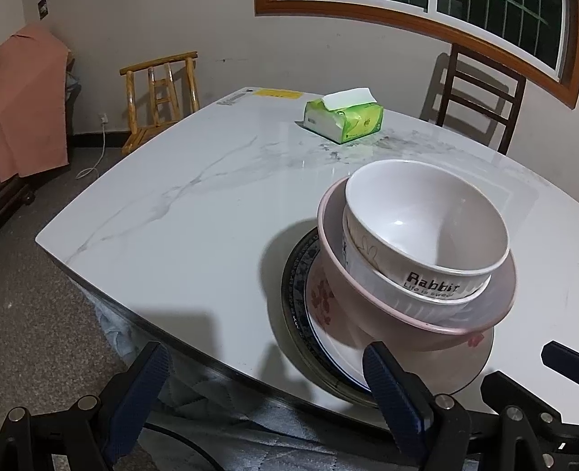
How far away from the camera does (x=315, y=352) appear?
0.588 feet

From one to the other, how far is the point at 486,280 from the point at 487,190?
0.390 metres

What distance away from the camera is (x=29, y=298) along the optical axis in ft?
2.740

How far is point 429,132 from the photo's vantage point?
1.887ft

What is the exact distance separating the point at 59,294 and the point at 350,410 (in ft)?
4.100

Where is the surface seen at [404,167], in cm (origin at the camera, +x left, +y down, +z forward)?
(-8.9, -5.4, 19.8)

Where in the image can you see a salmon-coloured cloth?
[15,101]

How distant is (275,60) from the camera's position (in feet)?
3.737

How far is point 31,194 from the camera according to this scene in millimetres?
1365

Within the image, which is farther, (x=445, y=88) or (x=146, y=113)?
(x=146, y=113)

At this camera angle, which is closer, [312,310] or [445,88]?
[312,310]

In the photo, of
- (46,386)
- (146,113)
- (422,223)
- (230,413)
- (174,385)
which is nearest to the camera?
(422,223)

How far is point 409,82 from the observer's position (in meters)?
1.015

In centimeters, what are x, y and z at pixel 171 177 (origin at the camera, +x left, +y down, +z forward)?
(17.7, -9.2, 39.2)

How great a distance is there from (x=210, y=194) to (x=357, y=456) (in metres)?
0.340

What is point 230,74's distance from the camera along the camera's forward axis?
48.90 inches

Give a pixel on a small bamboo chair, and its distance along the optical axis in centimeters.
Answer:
(162, 93), 121.6 centimeters

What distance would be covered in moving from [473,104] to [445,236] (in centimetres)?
107.0

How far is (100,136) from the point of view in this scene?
1771 mm
